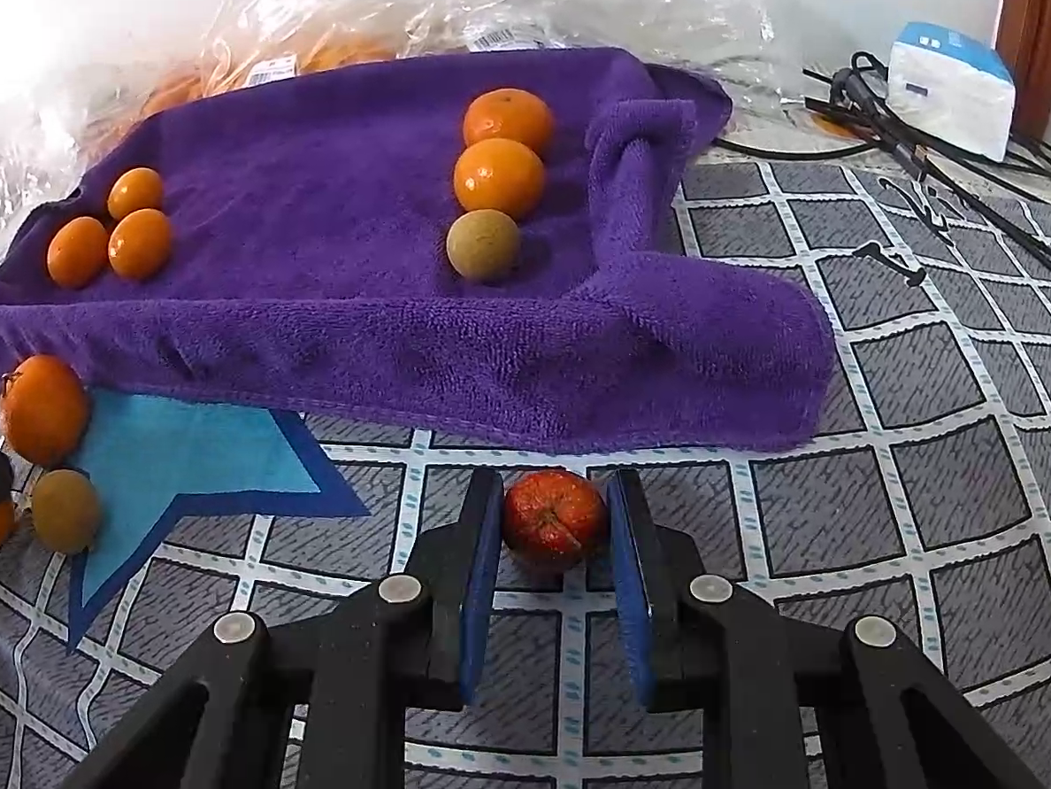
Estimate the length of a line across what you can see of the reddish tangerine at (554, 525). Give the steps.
Real size ~ 2.3 cm
Edges: (554, 468), (554, 574)
Apparent size = 574 - 468 = 106 px
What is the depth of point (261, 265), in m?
0.200
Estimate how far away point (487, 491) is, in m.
0.106
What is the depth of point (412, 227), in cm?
20.7
